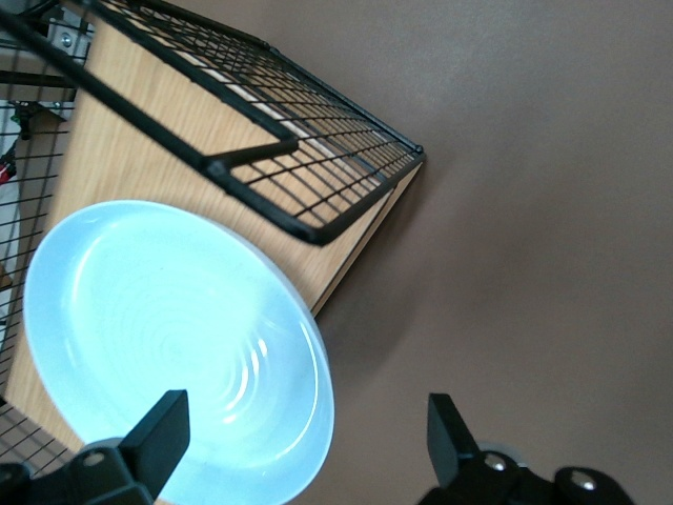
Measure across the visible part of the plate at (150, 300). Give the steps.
Actual size ≈ 17.8 cm
Edge pixels: (37, 250), (325, 455)
Size in pixels = √((325 - 37)² + (455 - 250)²) = 354 px
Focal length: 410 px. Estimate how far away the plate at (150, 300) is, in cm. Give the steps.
Distance = focal length · actual size / size in pixels = 410 · 17.8 / 354 = 20.6 cm
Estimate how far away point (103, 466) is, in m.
0.103
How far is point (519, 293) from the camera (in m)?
0.326
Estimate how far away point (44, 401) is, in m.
0.285
